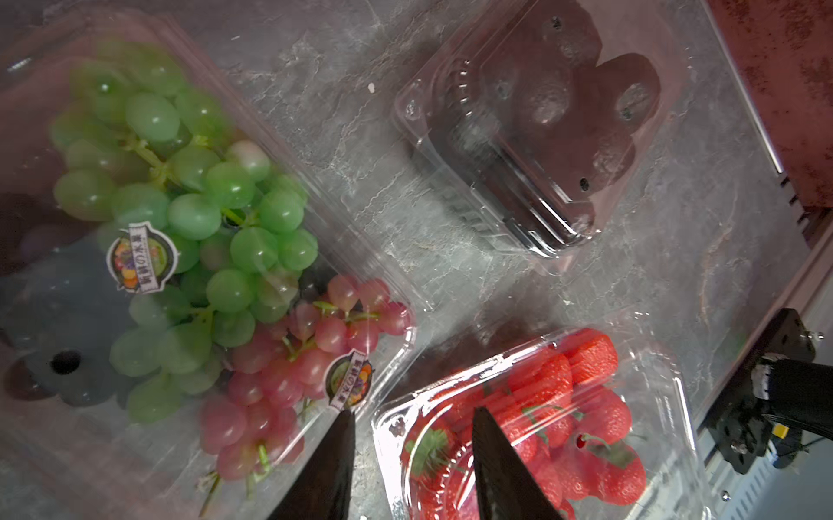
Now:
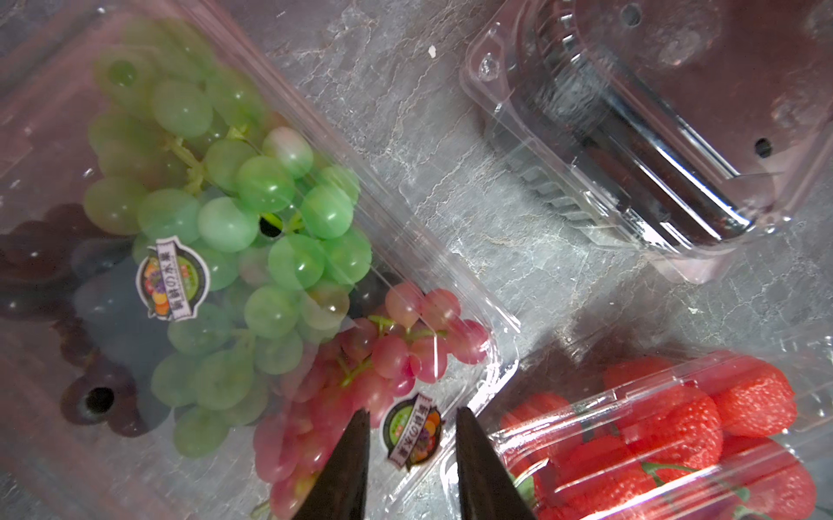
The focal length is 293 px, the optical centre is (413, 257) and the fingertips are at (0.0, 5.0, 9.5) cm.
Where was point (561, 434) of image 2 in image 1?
[462, 386]
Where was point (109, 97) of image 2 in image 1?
[80, 102]
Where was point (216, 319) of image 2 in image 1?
[176, 298]
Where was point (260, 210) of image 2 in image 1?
[223, 206]
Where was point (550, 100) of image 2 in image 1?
[457, 139]
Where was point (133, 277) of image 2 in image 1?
[102, 255]
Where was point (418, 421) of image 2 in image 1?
[354, 372]
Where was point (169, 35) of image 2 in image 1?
[146, 57]
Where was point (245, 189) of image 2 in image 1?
[213, 188]
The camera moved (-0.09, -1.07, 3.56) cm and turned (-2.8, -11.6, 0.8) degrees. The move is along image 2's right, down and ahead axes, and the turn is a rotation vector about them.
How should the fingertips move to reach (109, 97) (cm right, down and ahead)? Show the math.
Match in image 1: (80, 102)
Lens distortion: small
With the camera's turn undone = (80, 102) rotated by (2.8, 11.6, -0.8) degrees = (184, 116)
Shift in x = 184 - 109 = 75 px
Pixels from centre = 184 - 413 = -229 px
Depth = (focal length * move right - pixels from centre * move ahead) / shift = (293 * (-0.09) - (-229) * 3.56) / 75 = (-26.37 - (-815.24)) / 75 = 788.87 / 75 = 10.5 cm
Right of the camera ≈ -10.9 cm
Down from the camera ≈ -5.4 cm
Offset = (right, down, depth) - fingertips = (-10.9, -5.4, 10.5) - (0.0, 5.0, 9.5) = (-10.9, -10.4, 1.0) cm
Between the fingers? no
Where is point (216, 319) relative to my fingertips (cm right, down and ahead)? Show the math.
Match in image 1: (176, 298)
Lens distortion: small
With the camera's turn undone = (176, 298) rotated by (2.8, 11.6, -0.8) degrees = (263, 282)
Shift in x = 263 - 216 = 47 px
Pixels from centre = 263 - 413 = -150 px
Depth = (focal length * move right - pixels from centre * move ahead) / shift = (293 * (-0.09) - (-150) * 3.56) / 47 = (-26.37 - (-534)) / 47 = 507.63 / 47 = 10.8 cm
Right of the camera ≈ -7.3 cm
Down from the camera ≈ 2.1 cm
Offset = (right, down, depth) - fingertips = (-7.3, 2.1, 10.8) - (0.0, 5.0, 9.5) = (-7.3, -2.9, 1.3) cm
Between the fingers? no
